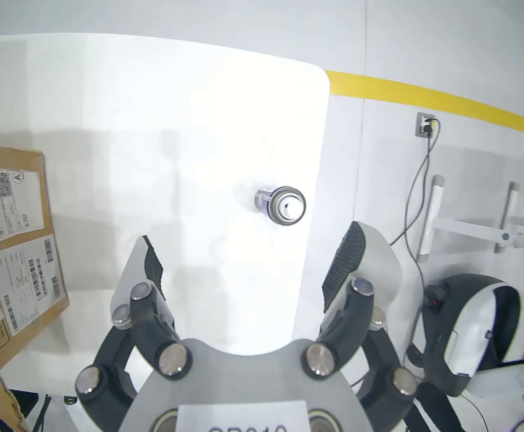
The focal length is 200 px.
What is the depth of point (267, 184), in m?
0.296
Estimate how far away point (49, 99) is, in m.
0.229
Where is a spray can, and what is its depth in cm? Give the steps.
Location: (283, 204)
Endpoints: (280, 186), (280, 224)
Apparent span = 224 - 186 = 38 px
True span: about 4.0 cm
Depth = focal length * true span / apparent span = 200 * 4.0 / 38 = 21.1 cm
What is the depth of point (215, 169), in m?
0.281
